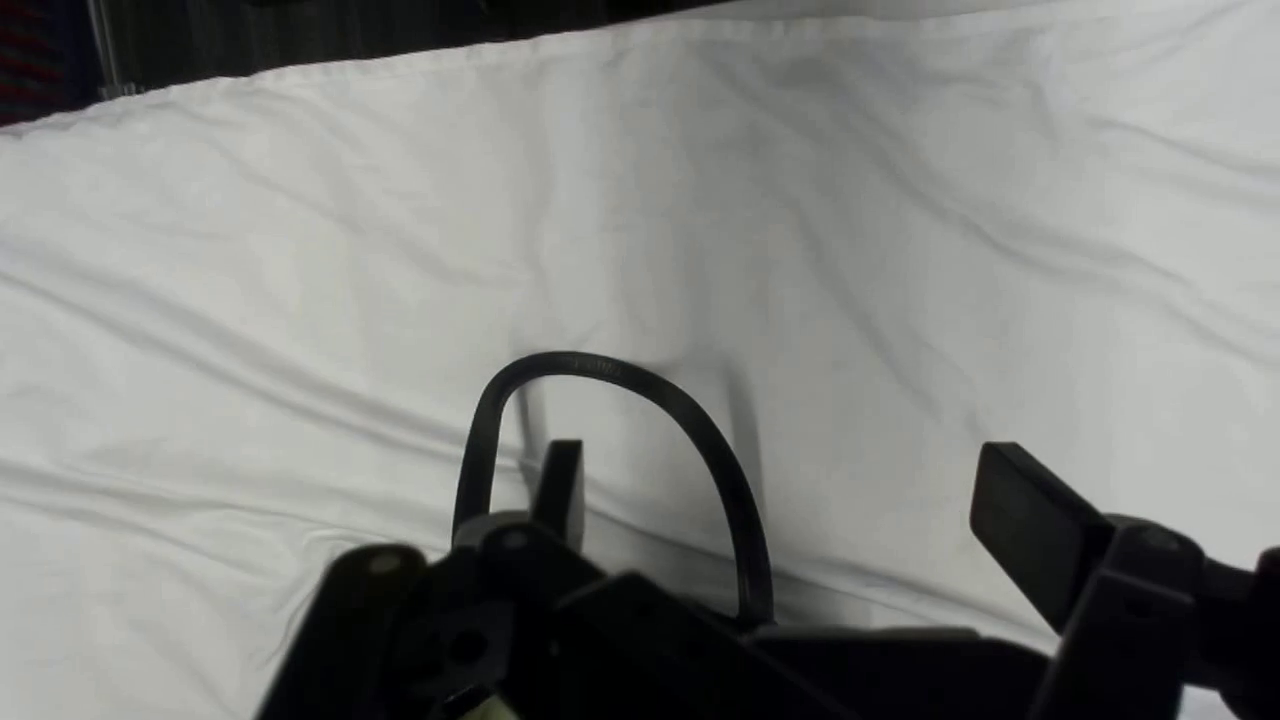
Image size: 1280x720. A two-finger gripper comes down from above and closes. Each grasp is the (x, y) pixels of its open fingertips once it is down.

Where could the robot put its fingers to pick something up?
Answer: [[702, 523], [773, 485]]

